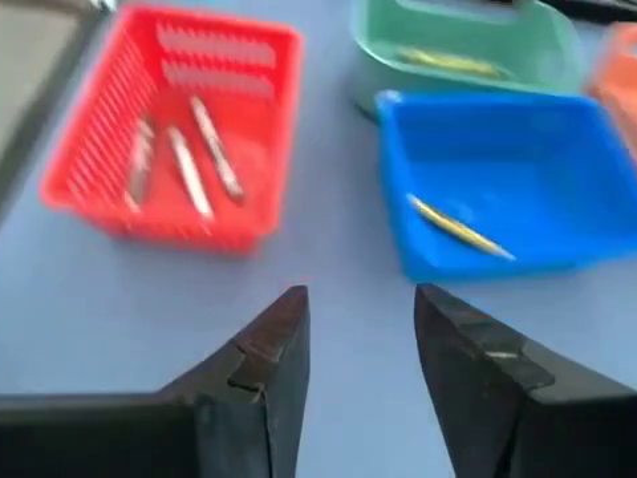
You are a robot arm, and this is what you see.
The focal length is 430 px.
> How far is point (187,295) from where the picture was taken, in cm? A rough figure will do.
25 cm.
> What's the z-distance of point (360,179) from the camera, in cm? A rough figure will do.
30 cm.
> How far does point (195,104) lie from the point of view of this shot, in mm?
308 mm.
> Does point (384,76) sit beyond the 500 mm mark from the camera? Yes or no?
No.
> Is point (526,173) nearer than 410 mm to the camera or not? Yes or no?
Yes.
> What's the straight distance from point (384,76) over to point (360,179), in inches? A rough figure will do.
3 in.
